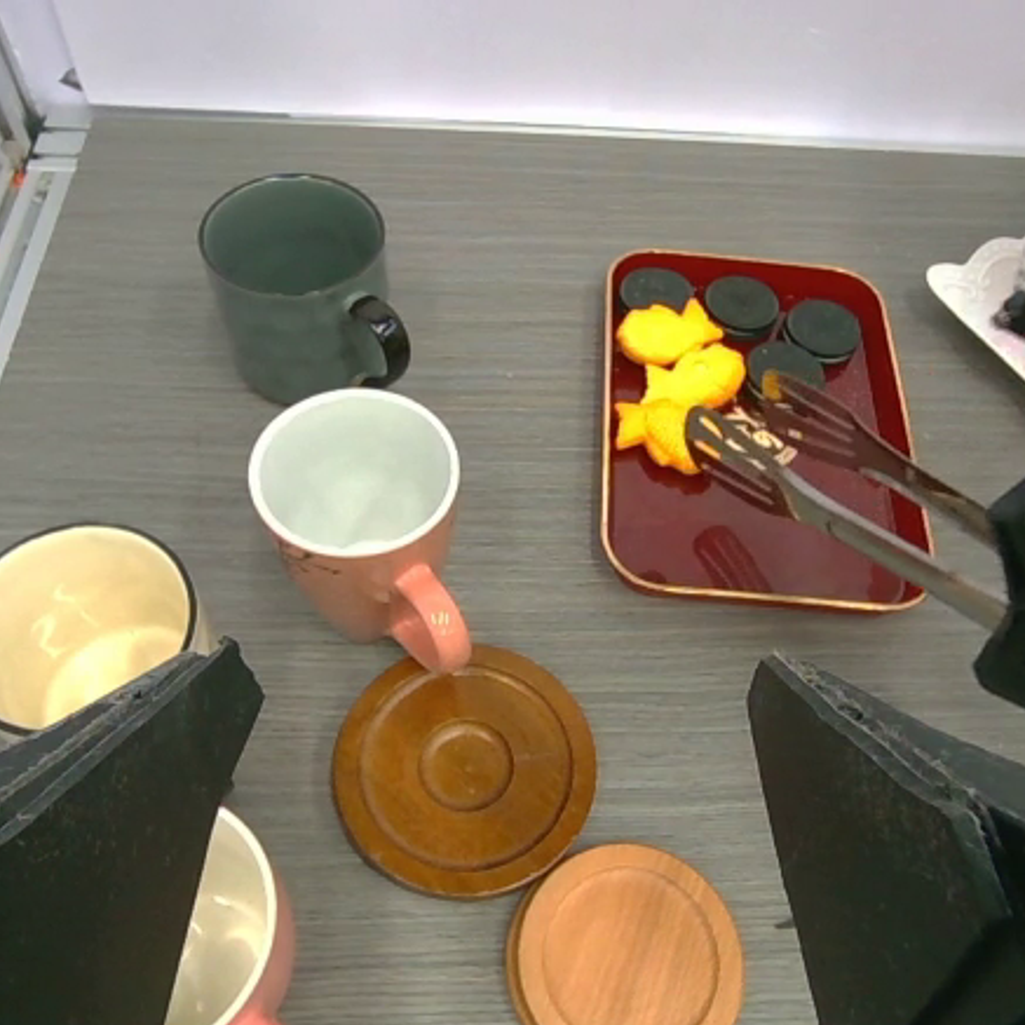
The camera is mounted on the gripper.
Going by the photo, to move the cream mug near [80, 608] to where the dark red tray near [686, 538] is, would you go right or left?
right
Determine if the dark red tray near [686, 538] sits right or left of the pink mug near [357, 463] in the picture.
right
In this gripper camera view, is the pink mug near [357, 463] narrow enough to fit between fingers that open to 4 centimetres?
no
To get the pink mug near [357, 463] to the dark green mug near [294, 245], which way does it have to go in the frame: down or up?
up
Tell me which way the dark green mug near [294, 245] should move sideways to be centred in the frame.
right
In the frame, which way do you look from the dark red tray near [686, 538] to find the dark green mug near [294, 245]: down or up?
up
